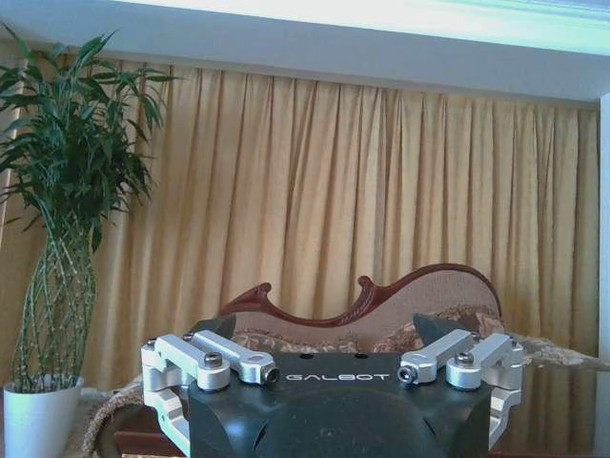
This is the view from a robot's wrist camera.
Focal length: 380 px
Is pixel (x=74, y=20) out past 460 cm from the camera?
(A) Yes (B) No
B
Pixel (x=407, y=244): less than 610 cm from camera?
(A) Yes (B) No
A
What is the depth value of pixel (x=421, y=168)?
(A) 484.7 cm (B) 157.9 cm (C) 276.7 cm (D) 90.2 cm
C
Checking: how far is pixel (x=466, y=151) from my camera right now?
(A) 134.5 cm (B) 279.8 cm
B
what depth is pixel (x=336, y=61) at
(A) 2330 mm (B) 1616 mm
A
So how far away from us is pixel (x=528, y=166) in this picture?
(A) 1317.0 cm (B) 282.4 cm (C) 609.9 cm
B
